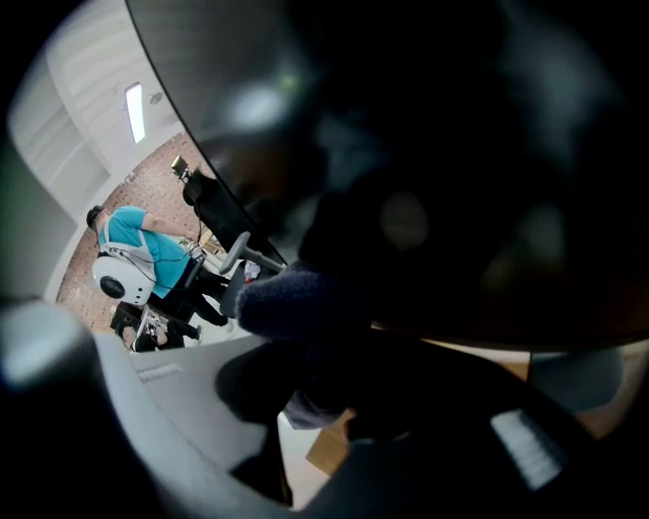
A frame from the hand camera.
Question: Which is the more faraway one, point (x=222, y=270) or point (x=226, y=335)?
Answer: The more distant is point (x=226, y=335).

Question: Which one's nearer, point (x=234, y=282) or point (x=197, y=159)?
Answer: That's point (x=234, y=282).

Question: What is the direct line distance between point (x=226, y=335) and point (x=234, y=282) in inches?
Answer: About 28.4 in, straight-line.

